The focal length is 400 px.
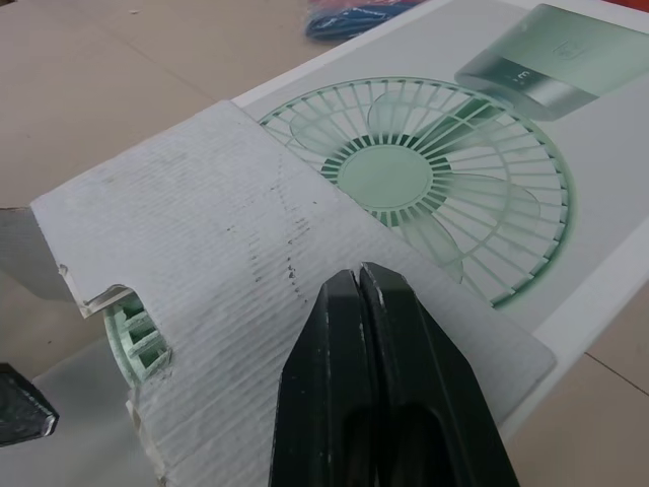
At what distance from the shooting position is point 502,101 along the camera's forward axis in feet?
0.487

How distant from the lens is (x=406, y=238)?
117mm

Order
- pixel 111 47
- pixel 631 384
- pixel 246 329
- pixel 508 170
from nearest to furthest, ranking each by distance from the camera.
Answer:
pixel 246 329 < pixel 508 170 < pixel 631 384 < pixel 111 47

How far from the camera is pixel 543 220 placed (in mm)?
116

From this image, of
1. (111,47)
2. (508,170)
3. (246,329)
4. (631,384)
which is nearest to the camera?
(246,329)

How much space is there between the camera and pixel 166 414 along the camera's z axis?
0.294 feet

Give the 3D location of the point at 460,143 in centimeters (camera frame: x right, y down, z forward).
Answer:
(4.7, -3.5, 13.8)

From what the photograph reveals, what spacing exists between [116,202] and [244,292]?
0.186ft

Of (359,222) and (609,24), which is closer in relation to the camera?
(359,222)

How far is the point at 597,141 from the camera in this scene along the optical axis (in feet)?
0.433

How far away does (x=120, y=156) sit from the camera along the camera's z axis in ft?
0.459

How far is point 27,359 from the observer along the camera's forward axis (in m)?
0.201

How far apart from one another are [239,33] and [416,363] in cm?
41.4

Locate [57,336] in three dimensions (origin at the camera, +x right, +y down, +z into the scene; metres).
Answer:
(-0.141, 0.049, 0.208)

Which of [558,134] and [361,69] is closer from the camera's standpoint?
[558,134]

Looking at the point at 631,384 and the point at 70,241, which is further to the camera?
the point at 631,384

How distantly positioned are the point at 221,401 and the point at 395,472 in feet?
0.148

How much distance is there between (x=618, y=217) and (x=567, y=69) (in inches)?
2.91

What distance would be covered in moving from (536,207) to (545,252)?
1.6 cm

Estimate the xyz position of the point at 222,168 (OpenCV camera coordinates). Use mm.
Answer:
(-35, -25, 135)

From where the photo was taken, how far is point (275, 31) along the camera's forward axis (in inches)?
15.35

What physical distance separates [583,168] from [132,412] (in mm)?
146

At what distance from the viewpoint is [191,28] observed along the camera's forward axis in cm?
41.0
